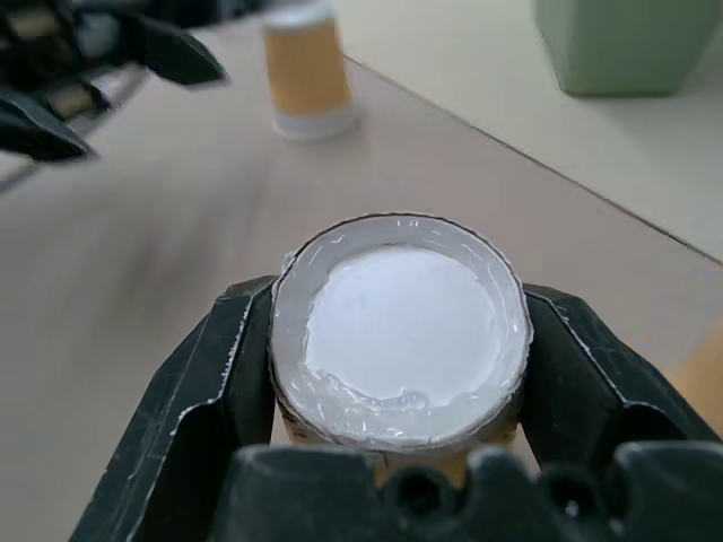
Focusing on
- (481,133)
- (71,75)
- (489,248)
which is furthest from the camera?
(481,133)

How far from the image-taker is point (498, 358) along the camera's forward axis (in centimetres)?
7.6

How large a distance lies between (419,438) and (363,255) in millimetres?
41

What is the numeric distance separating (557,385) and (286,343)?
0.047 m

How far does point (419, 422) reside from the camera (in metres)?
0.070

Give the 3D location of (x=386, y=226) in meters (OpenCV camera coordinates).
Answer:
(0.007, -0.010, 0.100)

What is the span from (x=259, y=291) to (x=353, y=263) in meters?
0.020

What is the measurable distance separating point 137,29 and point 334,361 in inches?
9.55

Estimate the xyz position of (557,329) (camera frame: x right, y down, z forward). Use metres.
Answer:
(0.034, 0.010, 0.075)

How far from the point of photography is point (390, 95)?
0.434 meters

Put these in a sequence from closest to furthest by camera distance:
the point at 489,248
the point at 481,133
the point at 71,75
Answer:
the point at 489,248
the point at 71,75
the point at 481,133

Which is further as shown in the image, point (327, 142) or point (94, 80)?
point (327, 142)

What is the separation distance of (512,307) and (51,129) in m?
0.183

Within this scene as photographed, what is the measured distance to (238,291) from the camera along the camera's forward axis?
0.289 ft

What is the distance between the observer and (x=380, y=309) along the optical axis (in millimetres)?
87

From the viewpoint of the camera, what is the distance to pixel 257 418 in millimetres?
73

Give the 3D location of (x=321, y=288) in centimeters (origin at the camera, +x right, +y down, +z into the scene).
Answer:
(-0.7, 0.4, 9.0)

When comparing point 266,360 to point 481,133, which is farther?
point 481,133

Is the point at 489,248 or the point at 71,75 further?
the point at 71,75

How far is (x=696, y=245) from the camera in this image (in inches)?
10.30

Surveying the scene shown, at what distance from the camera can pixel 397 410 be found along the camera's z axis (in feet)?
0.236

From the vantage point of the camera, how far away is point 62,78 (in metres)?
0.222

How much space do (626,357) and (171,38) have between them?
25.8cm
